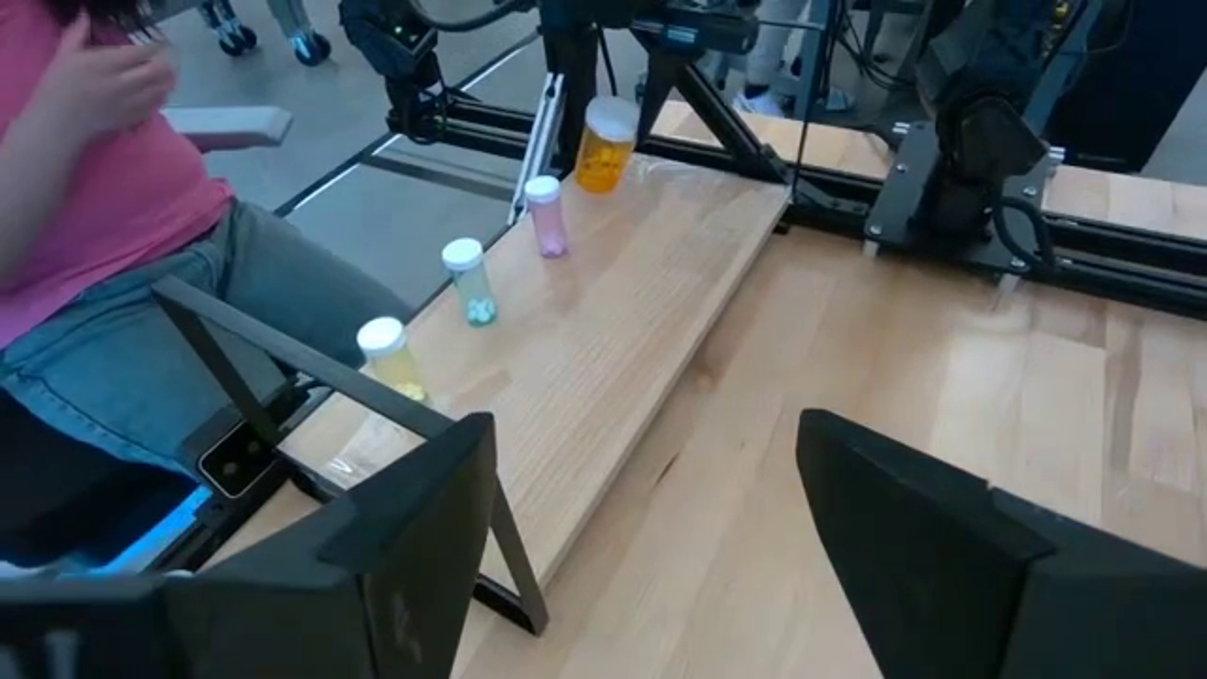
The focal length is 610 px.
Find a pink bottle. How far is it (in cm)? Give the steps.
Position in the image: (542, 189)
Edge pixels: (540, 176), (552, 258)
Size in pixels = √((552 − 540)² + (258 − 176)²) = 83 px
Physical size ≈ 6.7 cm
Depth = focal length × physical size / size in pixels = 610 × 6.7 / 83 = 49.2 cm
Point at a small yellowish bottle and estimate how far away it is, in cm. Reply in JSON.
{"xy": [383, 332], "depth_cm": 35.9}
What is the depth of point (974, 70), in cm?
40.9
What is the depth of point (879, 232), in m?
0.51
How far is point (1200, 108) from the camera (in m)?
2.15
